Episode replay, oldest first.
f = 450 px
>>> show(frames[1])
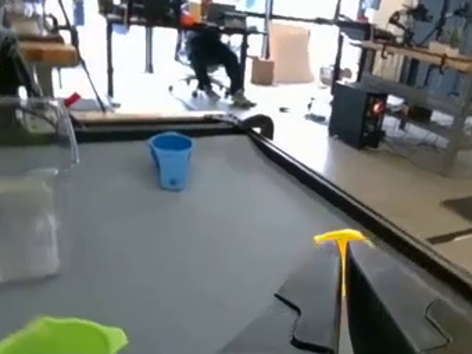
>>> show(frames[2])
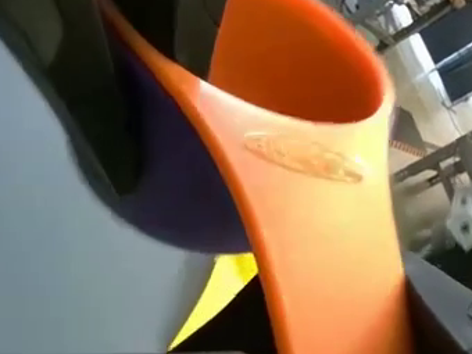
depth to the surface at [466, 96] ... 173 inches
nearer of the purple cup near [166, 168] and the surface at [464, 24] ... the purple cup near [166, 168]
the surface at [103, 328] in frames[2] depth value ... 11 inches
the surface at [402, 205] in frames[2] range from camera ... 109 inches
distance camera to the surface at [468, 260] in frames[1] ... 81 inches
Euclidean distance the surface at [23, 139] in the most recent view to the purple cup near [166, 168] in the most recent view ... 10 inches
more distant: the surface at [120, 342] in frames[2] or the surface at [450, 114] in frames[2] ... the surface at [450, 114] in frames[2]
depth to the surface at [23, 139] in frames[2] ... 12 inches
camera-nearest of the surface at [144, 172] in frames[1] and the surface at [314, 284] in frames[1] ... the surface at [314, 284] in frames[1]
